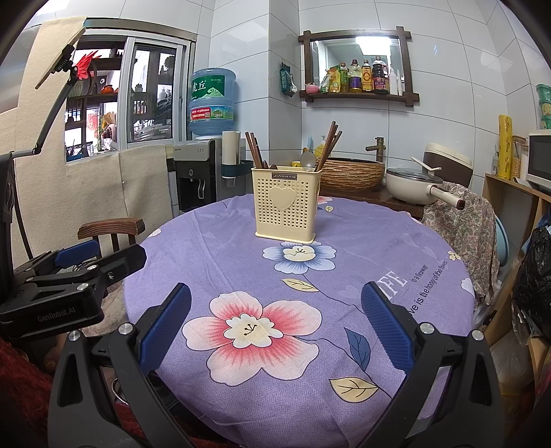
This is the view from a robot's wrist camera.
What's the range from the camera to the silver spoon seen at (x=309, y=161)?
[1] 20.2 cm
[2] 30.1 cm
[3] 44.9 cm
3
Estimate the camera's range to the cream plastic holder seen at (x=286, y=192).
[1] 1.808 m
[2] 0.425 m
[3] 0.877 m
2
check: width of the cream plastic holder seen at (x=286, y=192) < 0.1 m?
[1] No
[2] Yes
1
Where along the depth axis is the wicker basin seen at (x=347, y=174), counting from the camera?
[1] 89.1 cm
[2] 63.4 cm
1
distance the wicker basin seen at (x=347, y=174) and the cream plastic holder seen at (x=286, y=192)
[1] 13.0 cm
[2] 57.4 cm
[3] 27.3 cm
2
